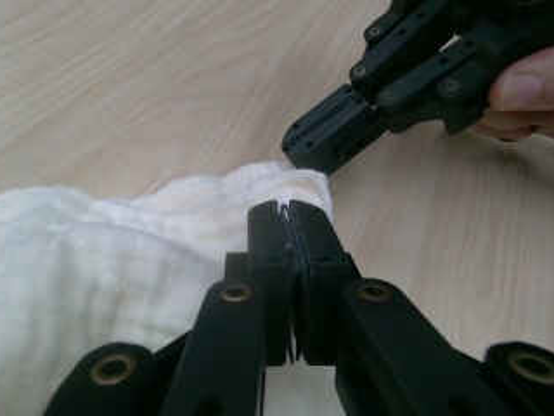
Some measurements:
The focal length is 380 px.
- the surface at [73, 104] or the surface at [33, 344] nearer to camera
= surface at [33, 344]
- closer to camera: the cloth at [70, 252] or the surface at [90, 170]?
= cloth at [70, 252]
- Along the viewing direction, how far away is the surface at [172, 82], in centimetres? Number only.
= 20.3
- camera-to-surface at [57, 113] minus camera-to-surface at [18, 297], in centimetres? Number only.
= 8.0
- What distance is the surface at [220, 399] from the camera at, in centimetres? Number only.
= 4.9
